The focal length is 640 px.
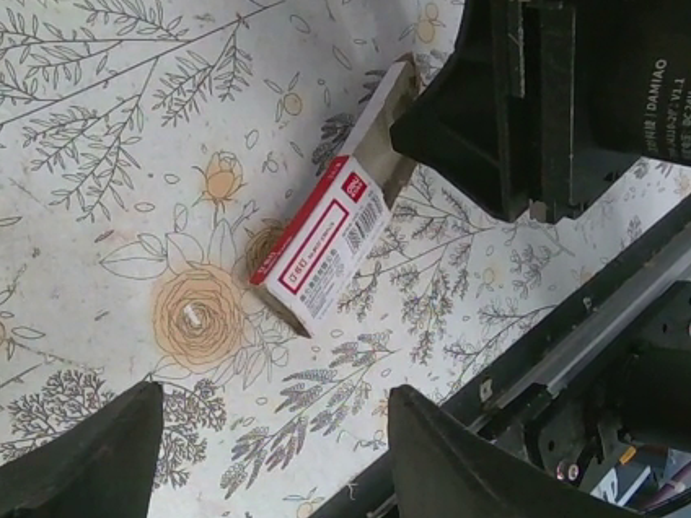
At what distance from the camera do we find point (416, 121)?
0.274 metres

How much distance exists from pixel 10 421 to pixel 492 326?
0.819ft

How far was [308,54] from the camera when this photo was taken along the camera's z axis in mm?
278

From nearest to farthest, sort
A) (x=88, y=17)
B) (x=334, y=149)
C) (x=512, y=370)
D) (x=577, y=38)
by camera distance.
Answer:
(x=577, y=38) < (x=88, y=17) < (x=334, y=149) < (x=512, y=370)

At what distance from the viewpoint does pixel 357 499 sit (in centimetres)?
29.9

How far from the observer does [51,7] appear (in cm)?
21.1

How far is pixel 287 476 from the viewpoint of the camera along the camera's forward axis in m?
0.272

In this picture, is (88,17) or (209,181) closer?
(88,17)

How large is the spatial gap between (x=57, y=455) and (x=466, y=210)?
0.277 m

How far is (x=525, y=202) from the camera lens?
241 mm

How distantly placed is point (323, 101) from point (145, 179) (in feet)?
0.297

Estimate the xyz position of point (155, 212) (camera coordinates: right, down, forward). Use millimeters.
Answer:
(-71, -17, 234)

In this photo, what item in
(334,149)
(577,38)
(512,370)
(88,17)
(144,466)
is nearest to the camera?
(144,466)

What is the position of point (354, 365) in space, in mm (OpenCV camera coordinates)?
(4, 50, 295)

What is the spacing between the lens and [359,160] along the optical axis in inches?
10.84

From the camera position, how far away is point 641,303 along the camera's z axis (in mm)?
450

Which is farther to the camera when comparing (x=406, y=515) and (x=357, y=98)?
(x=357, y=98)

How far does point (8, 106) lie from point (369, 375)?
188mm

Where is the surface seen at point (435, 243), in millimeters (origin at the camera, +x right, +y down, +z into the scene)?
(45, -7, 327)

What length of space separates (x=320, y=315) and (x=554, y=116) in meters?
0.115

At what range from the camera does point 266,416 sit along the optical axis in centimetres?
26.5

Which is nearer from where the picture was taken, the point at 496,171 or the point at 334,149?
the point at 496,171
